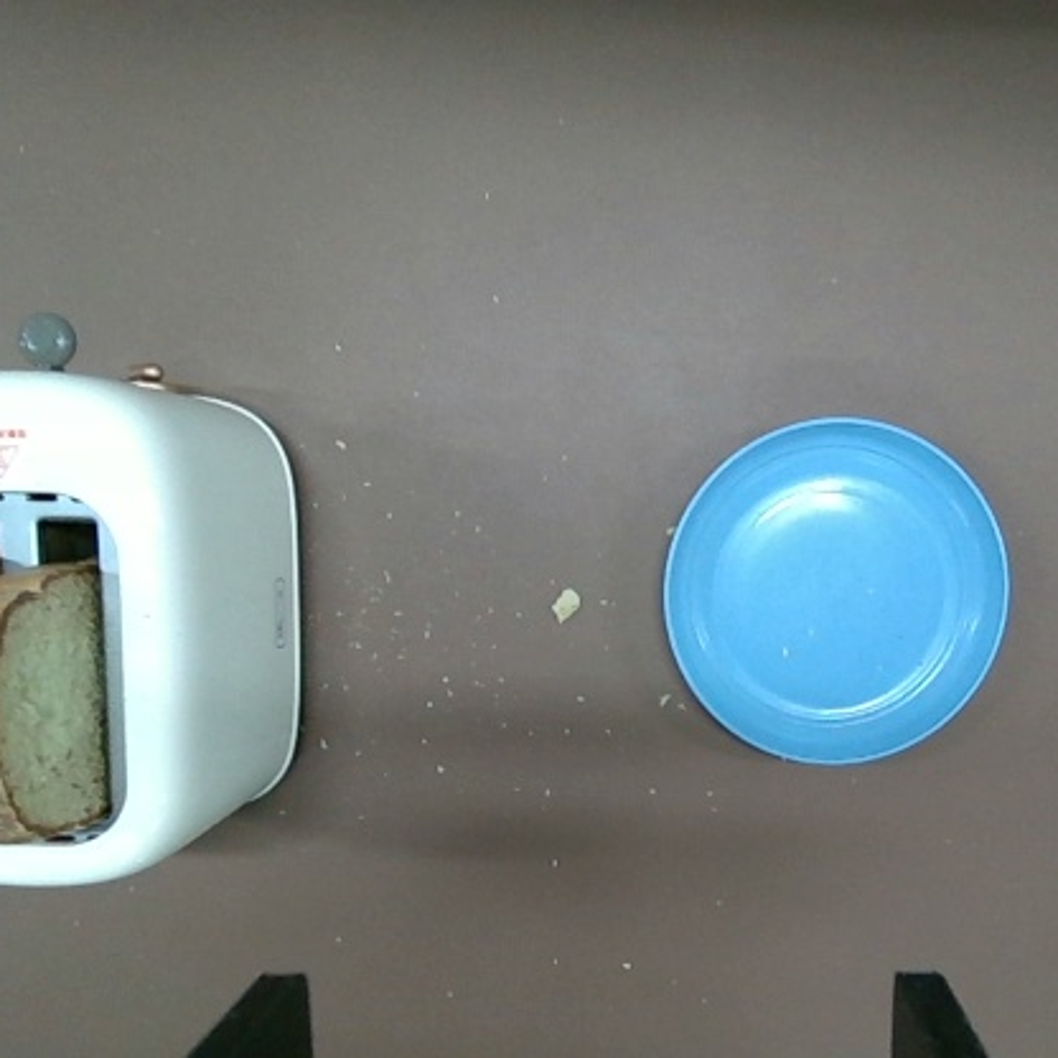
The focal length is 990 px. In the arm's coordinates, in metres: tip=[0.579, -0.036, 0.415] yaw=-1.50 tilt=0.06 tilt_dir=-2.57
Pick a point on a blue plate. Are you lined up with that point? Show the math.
Blue plate: at (838, 573)
Going straight down, the gripper lands at: (631, 629)
Error right in the image ≈ 0.122 m
Error up in the image ≈ 0.030 m
Image right, in the arm's axes = (cos(yaw), sin(yaw)) = (cos(-1.50), sin(-1.50)) = (0.071, -0.997)
Image up, in the arm's axes = (-sin(yaw), cos(yaw)) = (0.997, 0.071)
Move = error right × image right + error up × image up = 0.122 × (0.071, -0.997) + 0.030 × (0.997, 0.071) = (0.039, -0.120) m
New position = tip + move = (0.579, -0.036) + (0.039, -0.120) = (0.618, -0.156) m
Distance to move = √(0.039² + (-0.120)²) = 0.126 m
Lined up (within 0.02 m)? 0.126 ≥ 0.02, so no
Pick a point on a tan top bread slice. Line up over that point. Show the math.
Tan top bread slice: at (24, 647)
Going straight down, the gripper lands at: (631, 629)
Error right in the image ≈ -0.227 m
Error up in the image ≈ 0.028 m
Image right, in the arm's axes = (cos(yaw), sin(yaw)) = (cos(-1.50), sin(-1.50)) = (0.071, -0.997)
Image up, in the arm's axes = (-sin(yaw), cos(yaw)) = (0.997, 0.071)
Move = error right × image right + error up × image up = -0.227 × (0.071, -0.997) + 0.028 × (0.997, 0.071) = (0.012, 0.228) m
New position = tip + move = (0.579, -0.036) + (0.012, 0.228) = (0.591, 0.192) m
Distance to move = √(0.012² + 0.228²) = 0.228 m
Lined up before the move (within 0.02 m)? 0.228 ≥ 0.02, so no
